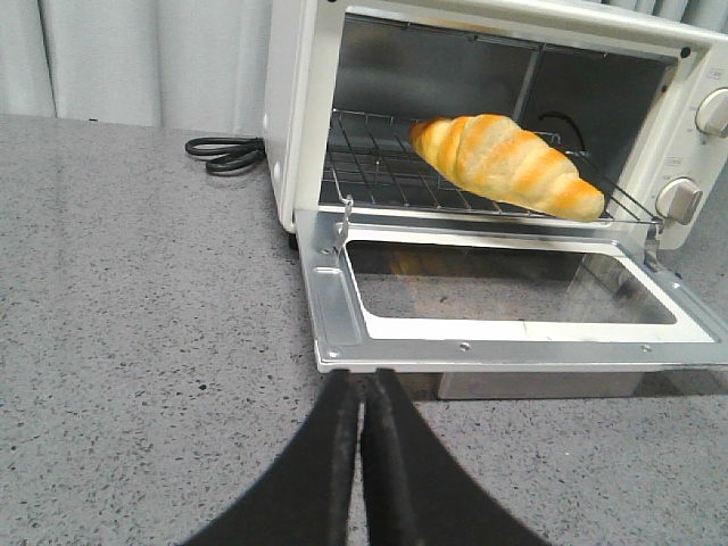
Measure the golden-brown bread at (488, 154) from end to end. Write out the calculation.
True size ~ 15.0 cm
Edge pixels: (412, 127), (601, 195)
Size in the image = sqrt((601 - 412)**2 + (195 - 127)**2) = 201 px
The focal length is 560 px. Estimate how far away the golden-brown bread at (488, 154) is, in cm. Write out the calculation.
Distance = focal length * true size / size in the image = 560 * 15.0 / 201 = 41.8 cm
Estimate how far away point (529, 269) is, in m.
0.477
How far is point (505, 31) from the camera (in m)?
0.377
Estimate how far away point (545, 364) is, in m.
0.308
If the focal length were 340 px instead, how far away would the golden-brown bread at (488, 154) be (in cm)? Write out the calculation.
Distance = focal length * true size / size in the image = 340 * 15.0 / 201 = 25.4 cm
